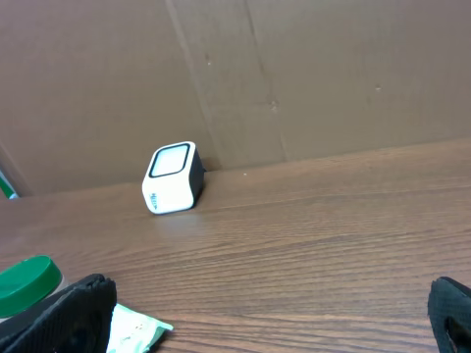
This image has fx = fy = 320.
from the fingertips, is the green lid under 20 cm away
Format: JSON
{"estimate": false}
